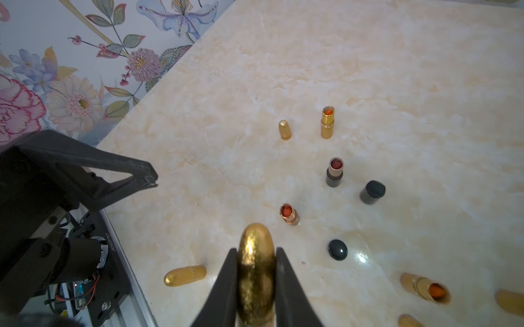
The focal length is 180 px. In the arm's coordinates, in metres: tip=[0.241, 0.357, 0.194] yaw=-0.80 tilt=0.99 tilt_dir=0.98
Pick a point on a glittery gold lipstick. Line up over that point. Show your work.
Glittery gold lipstick: pixel (256, 271)
Spot straight below the gripper: (257, 261)
Error right in the image ≈ 0.004 m
Error up in the image ≈ -0.004 m
Image right, in the arm's axes = (cos(yaw), sin(yaw)) = (cos(-0.80), sin(-0.80)) = (0.697, -0.717)
Image up, in the arm's axes = (-sin(yaw), cos(yaw)) = (0.717, 0.697)
Move = error right · image right + error up · image up = 0.004 · (0.697, -0.717) + (-0.004) · (0.717, 0.697) = (0.000, -0.006) m
New position = tip + move = (0.241, 0.357) + (0.000, -0.006) = (0.241, 0.351) m
Length of the move = √(0.000² + (-0.006)²) = 0.006 m
Lined up before the move (within 0.02 m)? 0.006 < 0.02, so yes
